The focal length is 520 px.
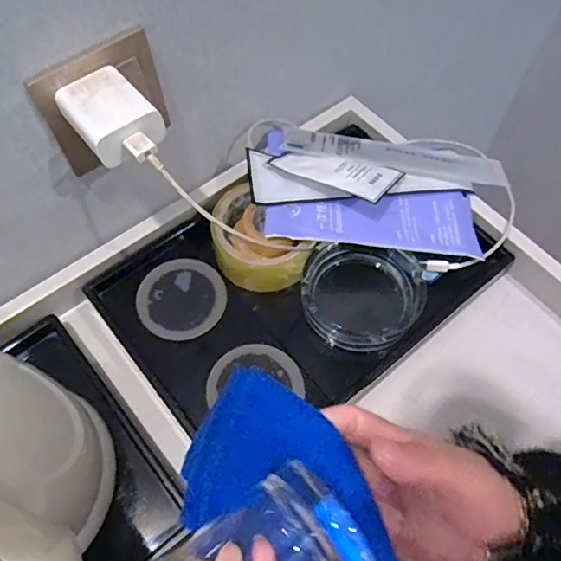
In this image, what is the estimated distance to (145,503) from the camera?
394 millimetres

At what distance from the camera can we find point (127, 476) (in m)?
0.399

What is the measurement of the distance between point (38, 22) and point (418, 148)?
1.108 feet

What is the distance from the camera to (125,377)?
448 millimetres

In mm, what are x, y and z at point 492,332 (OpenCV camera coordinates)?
(190, 47, 470)

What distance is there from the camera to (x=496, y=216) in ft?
1.601

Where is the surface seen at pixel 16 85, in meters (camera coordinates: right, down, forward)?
(-0.161, -0.119, 0.318)

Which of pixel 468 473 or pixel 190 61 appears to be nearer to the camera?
pixel 468 473

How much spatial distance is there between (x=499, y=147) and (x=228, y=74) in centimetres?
66.0

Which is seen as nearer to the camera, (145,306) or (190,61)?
(190,61)

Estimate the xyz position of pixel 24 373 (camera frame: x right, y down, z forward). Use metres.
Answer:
(-0.164, 0.060, 0.336)

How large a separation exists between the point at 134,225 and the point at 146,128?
17.2 cm

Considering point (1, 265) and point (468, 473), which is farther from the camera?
point (1, 265)

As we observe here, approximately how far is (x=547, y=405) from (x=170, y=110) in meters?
0.398

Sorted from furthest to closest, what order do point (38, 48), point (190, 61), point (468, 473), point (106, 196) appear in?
point (106, 196) > point (190, 61) > point (38, 48) > point (468, 473)

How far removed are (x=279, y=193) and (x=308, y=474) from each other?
265 mm

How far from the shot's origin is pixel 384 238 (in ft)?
1.469

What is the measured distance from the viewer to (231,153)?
0.501 metres

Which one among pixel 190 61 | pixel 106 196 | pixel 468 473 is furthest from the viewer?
pixel 106 196

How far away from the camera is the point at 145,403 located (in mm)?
436

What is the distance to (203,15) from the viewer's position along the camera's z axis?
1.225ft

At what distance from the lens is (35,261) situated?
1.425 feet

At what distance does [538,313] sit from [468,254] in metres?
0.097
